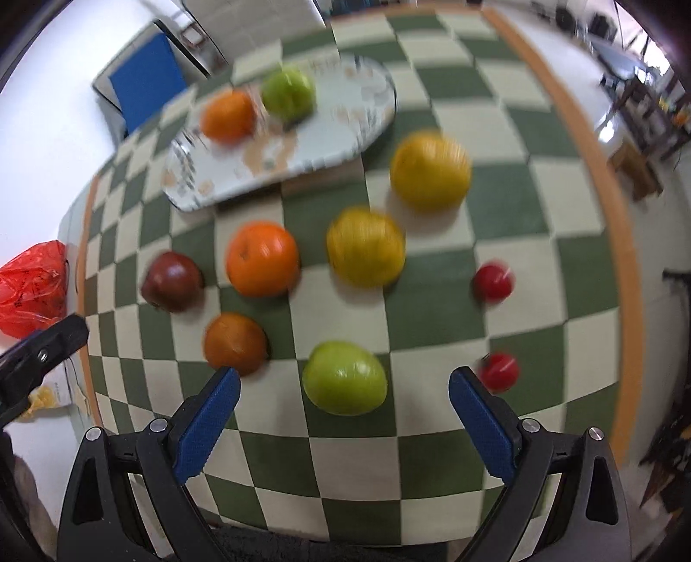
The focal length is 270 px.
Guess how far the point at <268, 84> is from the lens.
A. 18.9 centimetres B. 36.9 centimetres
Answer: A.
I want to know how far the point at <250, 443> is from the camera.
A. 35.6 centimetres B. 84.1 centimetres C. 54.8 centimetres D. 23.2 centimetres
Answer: D.
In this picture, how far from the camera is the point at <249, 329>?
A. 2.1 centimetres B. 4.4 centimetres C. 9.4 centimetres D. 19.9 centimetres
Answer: D.
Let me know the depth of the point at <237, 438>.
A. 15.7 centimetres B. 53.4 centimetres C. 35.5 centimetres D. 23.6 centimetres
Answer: D.
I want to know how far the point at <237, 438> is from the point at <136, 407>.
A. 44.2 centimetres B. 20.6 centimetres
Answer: B.
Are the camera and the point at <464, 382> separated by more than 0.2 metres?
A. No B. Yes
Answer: A.
